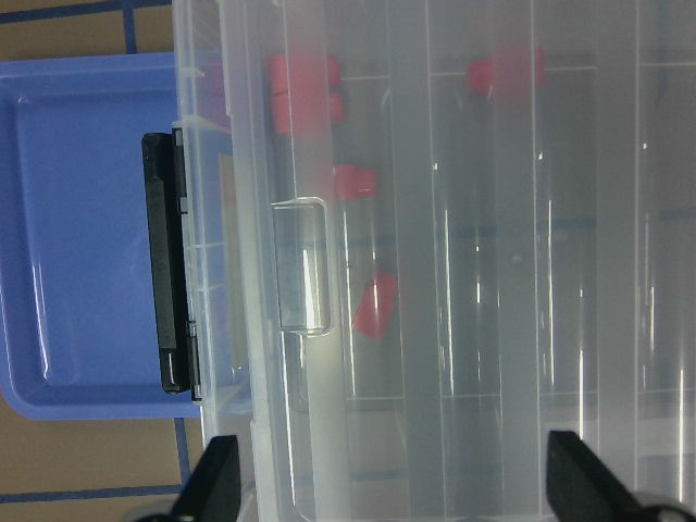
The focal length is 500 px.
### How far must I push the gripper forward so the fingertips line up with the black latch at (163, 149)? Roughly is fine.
Close to 17 cm.

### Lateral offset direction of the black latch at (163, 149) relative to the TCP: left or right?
Left, as far as I can tell.

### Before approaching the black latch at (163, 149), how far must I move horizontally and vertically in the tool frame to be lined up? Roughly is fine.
You'd move 13 cm left and 11 cm up.

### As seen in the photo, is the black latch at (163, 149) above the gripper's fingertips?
Yes.

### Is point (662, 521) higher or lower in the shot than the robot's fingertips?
In the shot, point (662, 521) appears lower than the robot's fingertips.

